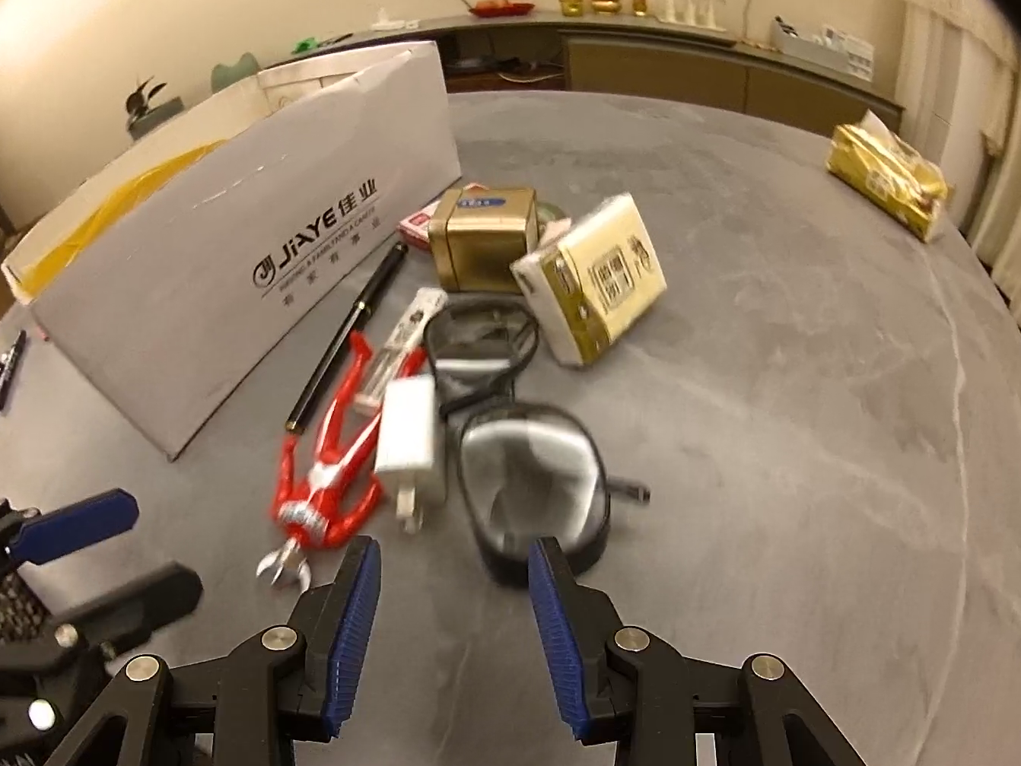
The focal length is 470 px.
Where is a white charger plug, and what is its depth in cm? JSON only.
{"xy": [411, 468], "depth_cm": 16.6}
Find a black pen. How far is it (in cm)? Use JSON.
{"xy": [389, 265], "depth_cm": 27.2}
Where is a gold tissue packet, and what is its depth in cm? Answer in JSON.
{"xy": [589, 286], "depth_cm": 19.2}
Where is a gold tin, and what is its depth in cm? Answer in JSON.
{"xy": [483, 230], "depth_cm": 21.4}
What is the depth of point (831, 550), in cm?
13.9
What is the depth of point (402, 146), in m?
0.276
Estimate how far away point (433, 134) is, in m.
0.295
